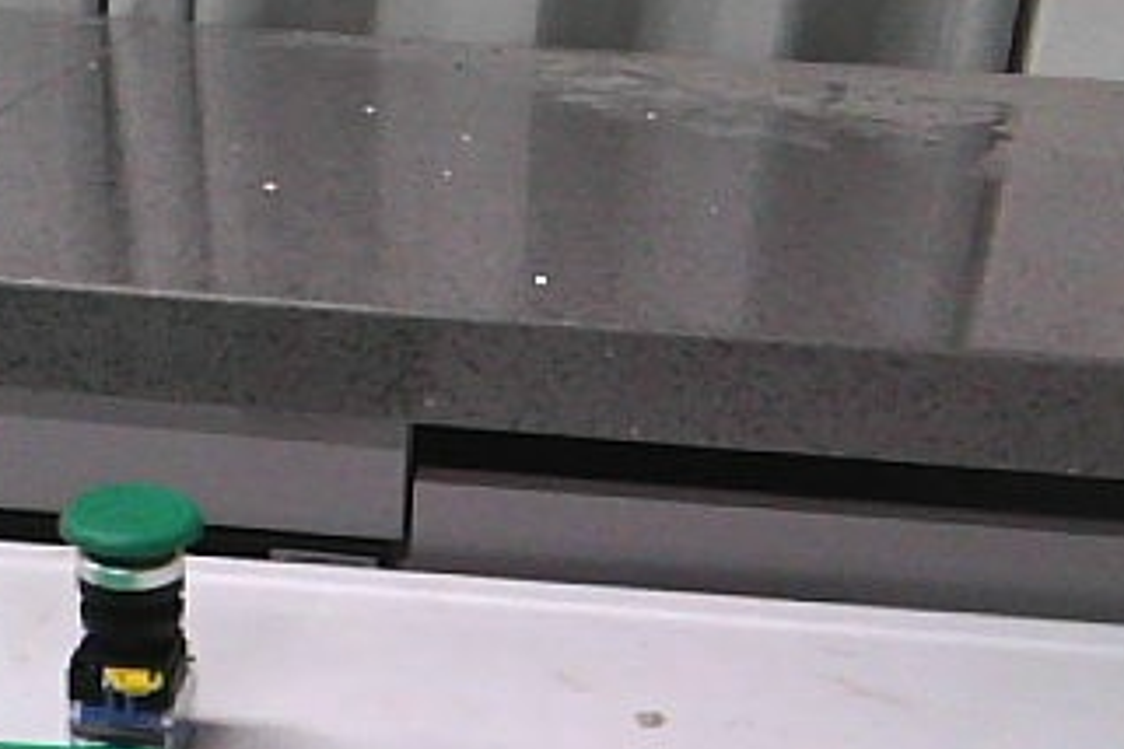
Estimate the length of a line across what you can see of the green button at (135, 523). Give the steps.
Actual size ≈ 3.7 cm
Opposite edges: (61, 523), (201, 523)
Size in pixels = 201 − 61 = 140 px
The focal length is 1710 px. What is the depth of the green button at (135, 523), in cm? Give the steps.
Depth = focal length × actual size / size in pixels = 1710 × 3.7 / 140 = 45.2 cm
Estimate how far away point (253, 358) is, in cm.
57.8
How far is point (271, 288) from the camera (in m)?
0.582
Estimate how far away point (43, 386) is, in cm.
59.0
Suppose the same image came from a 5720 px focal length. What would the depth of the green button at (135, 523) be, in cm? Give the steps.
Depth = focal length × actual size / size in pixels = 5720 × 3.7 / 140 = 151.2 cm
